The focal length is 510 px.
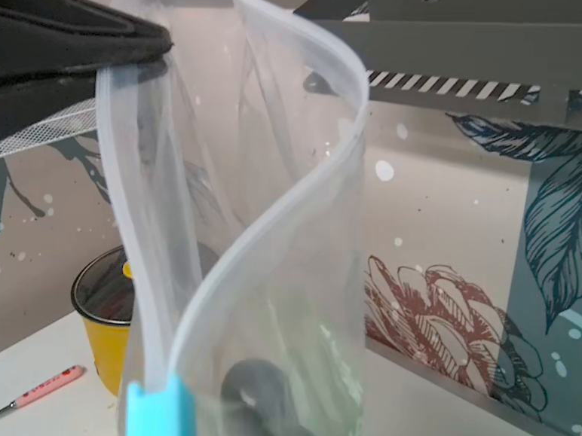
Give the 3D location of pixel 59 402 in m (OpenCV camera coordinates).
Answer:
(-0.276, 0.204, 0.572)

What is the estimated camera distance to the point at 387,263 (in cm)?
65.0

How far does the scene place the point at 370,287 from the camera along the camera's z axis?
2.227 ft

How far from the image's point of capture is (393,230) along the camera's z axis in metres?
0.629

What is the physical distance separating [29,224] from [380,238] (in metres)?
0.500

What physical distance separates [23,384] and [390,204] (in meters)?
0.494

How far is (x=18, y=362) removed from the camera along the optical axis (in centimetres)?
63.3

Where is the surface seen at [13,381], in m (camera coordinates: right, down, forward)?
(-0.352, 0.192, 0.601)

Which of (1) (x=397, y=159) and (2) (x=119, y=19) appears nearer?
(2) (x=119, y=19)

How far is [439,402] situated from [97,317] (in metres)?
0.377

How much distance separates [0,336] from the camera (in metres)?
0.710

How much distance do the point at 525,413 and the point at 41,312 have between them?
666 mm

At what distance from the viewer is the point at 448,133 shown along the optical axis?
21.55 inches

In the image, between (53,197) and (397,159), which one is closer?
(397,159)

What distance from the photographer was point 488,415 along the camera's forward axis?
1.849 ft

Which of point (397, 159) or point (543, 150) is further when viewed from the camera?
point (397, 159)

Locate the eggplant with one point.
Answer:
(250, 394)

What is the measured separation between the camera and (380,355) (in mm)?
664
